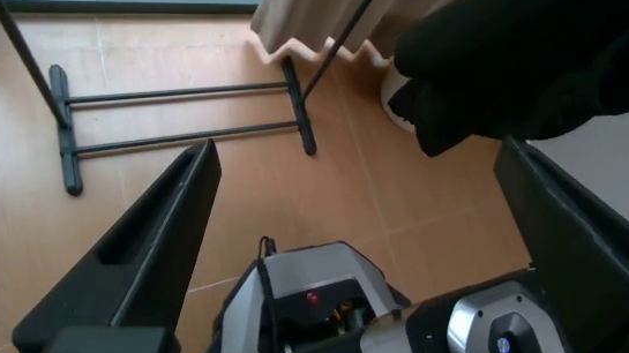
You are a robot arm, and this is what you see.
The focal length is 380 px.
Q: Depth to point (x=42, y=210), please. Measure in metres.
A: Somewhere near 1.085 m.
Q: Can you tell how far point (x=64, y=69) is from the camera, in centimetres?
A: About 120.6 cm.
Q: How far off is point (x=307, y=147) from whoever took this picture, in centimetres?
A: Close to 139.4 cm.
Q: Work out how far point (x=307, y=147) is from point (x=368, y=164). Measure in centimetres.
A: ~26.3 cm
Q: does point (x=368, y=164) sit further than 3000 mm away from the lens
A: No
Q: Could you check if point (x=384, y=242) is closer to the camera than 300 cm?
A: Yes
